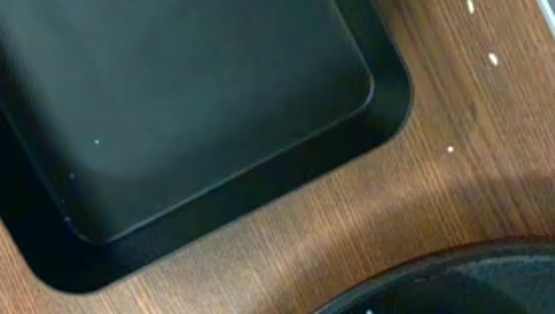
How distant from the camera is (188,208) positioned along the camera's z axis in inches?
12.85

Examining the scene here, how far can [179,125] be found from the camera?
1.053 feet

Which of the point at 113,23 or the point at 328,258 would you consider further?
the point at 328,258

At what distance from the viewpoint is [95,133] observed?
0.320 m

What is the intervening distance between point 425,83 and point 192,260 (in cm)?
14.6

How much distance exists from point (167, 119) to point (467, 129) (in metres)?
0.149

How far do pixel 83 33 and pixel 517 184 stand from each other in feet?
0.751

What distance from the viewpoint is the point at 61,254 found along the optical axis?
31.5 cm

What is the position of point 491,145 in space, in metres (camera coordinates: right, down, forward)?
(0.107, -0.006, 0.331)

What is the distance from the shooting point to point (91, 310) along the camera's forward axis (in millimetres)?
339

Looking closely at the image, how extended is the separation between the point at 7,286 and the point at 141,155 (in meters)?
0.096

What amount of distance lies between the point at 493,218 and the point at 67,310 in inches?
8.70

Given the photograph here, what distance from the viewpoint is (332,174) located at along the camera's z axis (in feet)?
1.085

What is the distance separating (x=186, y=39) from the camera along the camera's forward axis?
0.312 meters

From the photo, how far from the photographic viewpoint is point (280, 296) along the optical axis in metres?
0.342

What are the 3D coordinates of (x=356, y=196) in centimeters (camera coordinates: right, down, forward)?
(4.0, 1.9, 33.3)

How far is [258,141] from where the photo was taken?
324 mm

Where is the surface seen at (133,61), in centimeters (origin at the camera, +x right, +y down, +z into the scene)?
(-7.0, -4.7, 31.4)

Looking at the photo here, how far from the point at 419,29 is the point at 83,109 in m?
0.169
